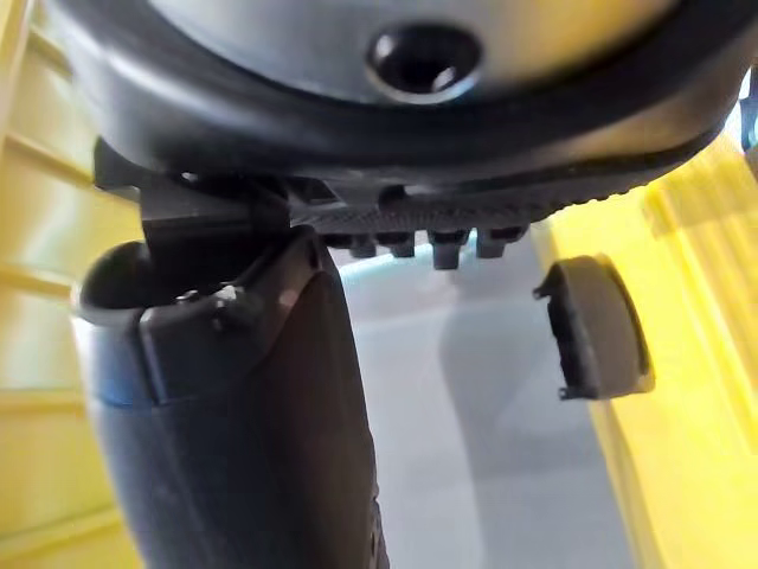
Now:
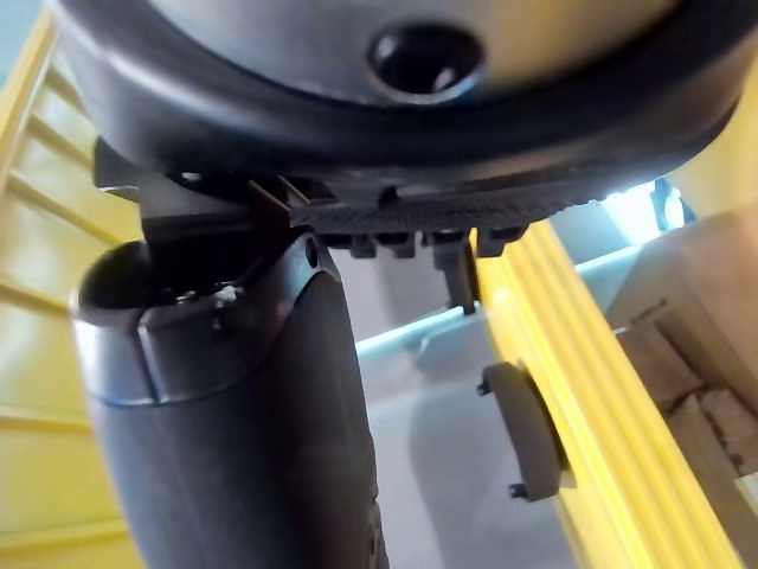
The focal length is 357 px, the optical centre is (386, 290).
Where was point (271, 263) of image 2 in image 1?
on the gripper
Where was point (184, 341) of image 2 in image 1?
on the gripper
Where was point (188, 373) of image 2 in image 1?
on the gripper
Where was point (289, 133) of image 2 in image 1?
on the gripper
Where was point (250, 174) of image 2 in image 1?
on the gripper
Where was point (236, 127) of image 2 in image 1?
on the gripper
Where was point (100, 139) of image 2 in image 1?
on the gripper
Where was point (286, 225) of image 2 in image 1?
on the gripper
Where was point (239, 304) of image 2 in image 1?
on the gripper
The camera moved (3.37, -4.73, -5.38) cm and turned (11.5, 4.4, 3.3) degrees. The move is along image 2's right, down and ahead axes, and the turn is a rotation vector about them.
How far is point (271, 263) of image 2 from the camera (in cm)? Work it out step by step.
Match in image 1: it moves with the camera, so can't triangulate
Depth: about 5.5 cm
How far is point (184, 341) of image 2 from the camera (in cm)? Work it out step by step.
Match in image 1: it moves with the camera, so can't triangulate
Depth: about 4.6 cm
